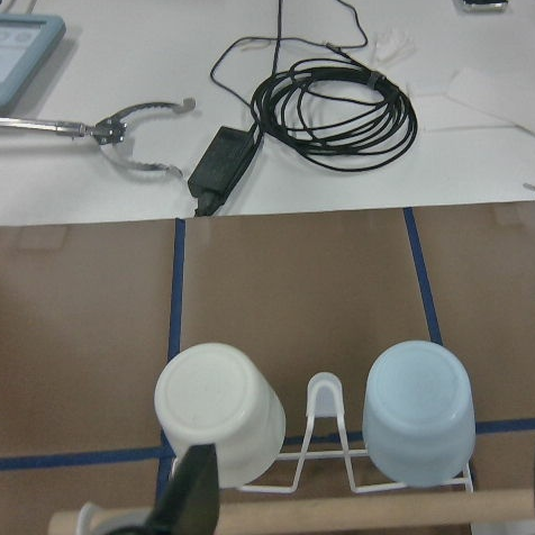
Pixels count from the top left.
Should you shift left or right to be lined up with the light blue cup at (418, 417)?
Right.
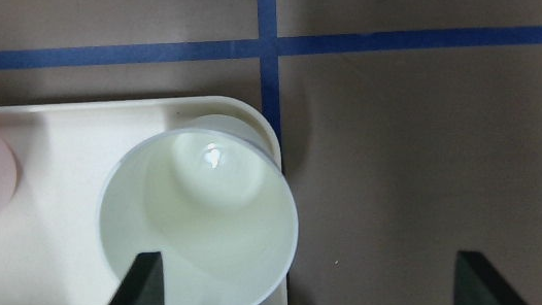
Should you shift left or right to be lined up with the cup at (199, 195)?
Left.
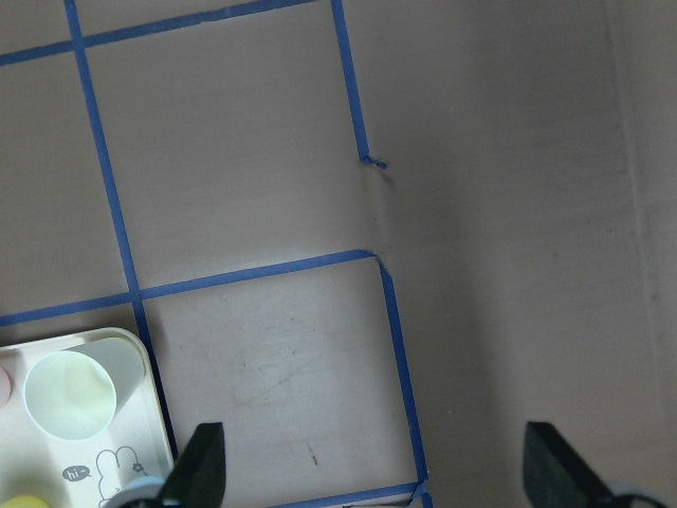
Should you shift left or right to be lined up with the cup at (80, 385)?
Left.
